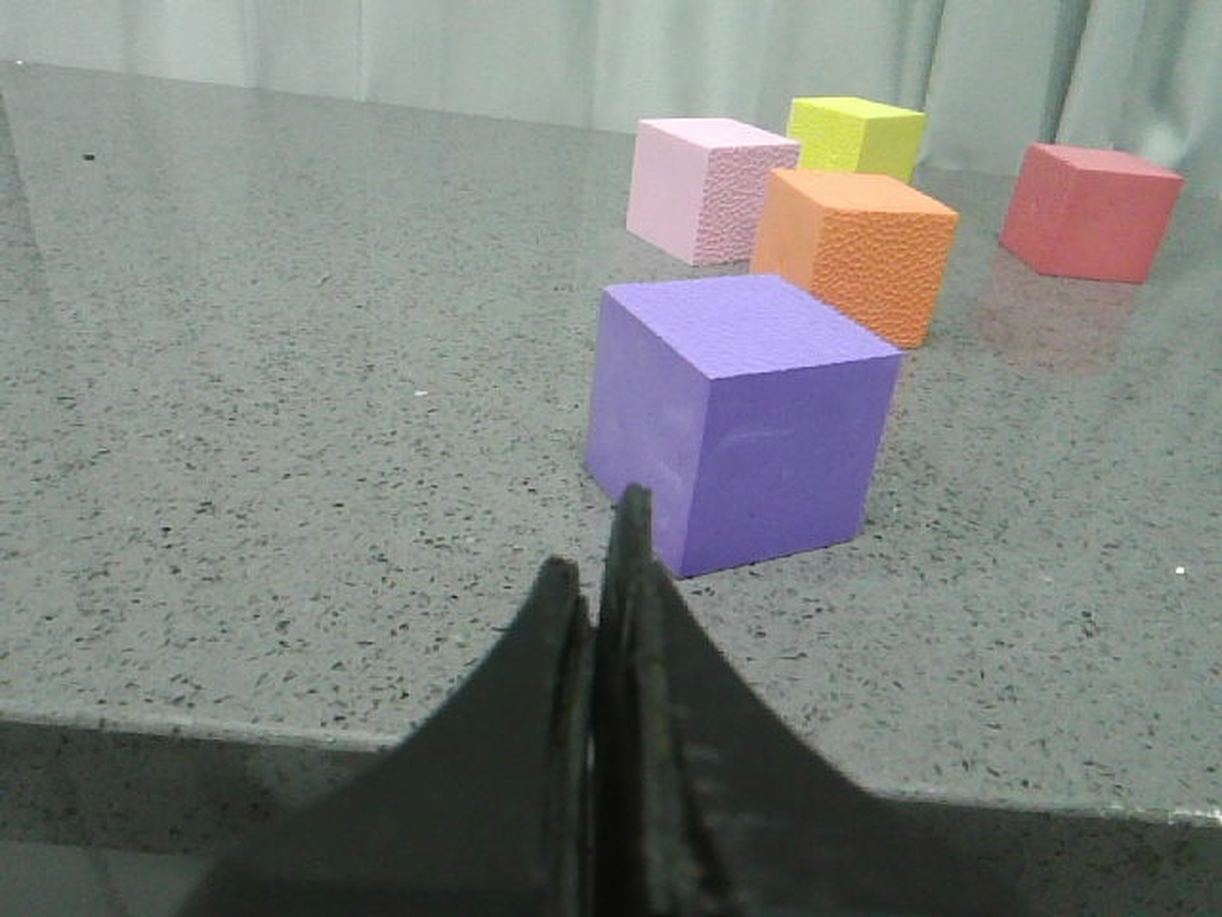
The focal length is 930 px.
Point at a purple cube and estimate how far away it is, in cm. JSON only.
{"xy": [739, 402], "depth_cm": 22.3}
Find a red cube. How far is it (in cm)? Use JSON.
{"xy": [1089, 214], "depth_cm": 50.6}
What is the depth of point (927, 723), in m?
0.21
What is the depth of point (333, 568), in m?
0.23
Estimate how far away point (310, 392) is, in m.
0.31
